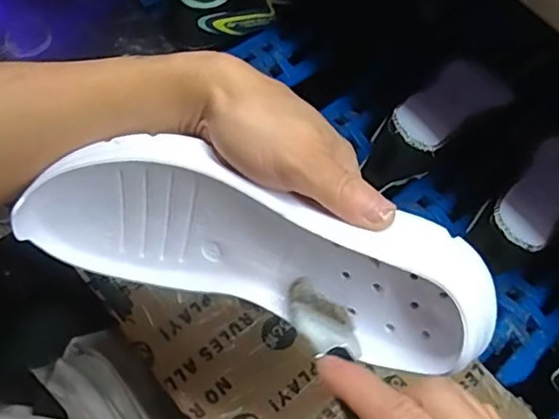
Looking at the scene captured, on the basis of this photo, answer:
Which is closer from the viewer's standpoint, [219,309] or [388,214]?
[388,214]

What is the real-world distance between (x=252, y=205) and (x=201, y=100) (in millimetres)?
68

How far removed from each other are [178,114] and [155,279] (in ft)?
0.36

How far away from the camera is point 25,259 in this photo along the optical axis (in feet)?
3.54

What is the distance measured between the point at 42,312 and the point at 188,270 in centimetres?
83.7

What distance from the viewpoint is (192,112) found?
1.089 feet

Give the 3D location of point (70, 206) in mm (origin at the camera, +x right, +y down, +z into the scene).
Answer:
(-128, -2, 352)

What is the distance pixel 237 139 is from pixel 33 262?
88.0cm

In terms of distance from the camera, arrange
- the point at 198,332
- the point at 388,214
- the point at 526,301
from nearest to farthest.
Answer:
the point at 388,214 < the point at 198,332 < the point at 526,301

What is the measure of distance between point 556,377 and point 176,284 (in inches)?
16.31

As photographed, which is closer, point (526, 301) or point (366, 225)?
point (366, 225)

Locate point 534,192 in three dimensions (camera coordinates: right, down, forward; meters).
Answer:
(0.266, -0.018, 0.601)

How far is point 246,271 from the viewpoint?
35.8 centimetres

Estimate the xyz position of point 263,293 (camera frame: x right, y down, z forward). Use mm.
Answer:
(-10, 51, 350)

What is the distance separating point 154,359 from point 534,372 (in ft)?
1.28

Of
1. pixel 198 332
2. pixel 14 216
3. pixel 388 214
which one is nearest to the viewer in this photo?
pixel 388 214

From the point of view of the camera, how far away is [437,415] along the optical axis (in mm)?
251

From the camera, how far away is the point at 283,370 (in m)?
0.54

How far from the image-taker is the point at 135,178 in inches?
13.69

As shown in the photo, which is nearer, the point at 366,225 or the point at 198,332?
the point at 366,225

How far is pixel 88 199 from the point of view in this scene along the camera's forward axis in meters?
0.35

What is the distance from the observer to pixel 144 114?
334 millimetres

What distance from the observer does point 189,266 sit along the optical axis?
37.1 cm
